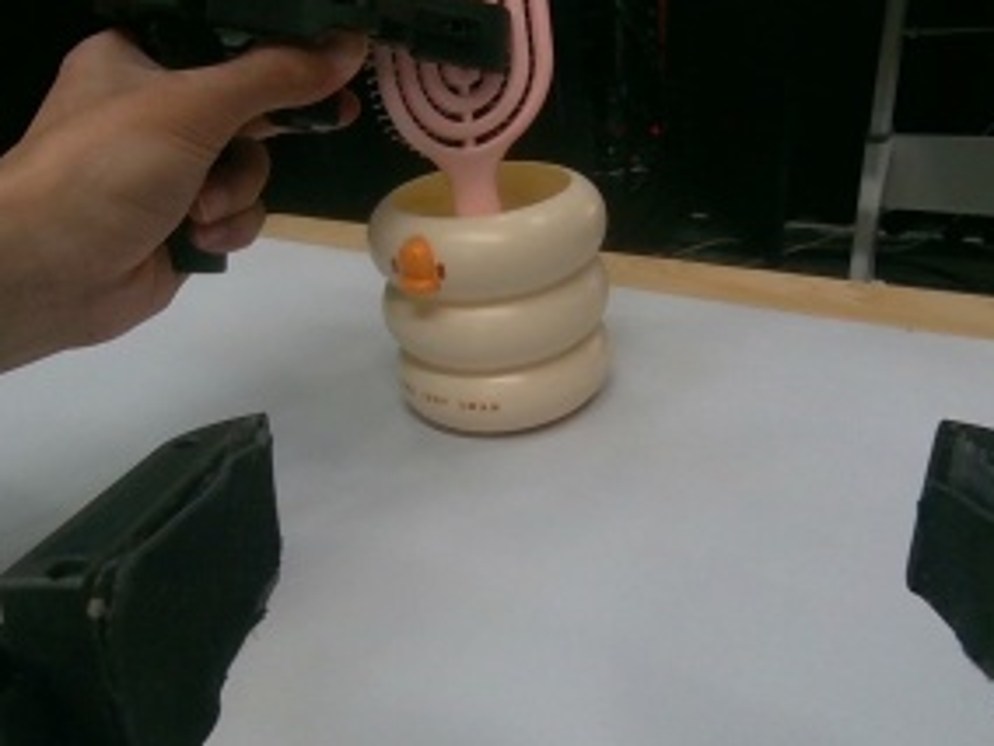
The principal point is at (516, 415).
Express the location of the pink hairbrush relative to the camera as a 3D vector in inches, with the axes being x right, y forward, z up. -> [-0.8, 11.4, 4.6]
Relative to the camera, what is the 3D location of the small orange beak? Give three values in inches along the axes x right, y forward, z up. -> [-1.5, 11.6, 2.2]
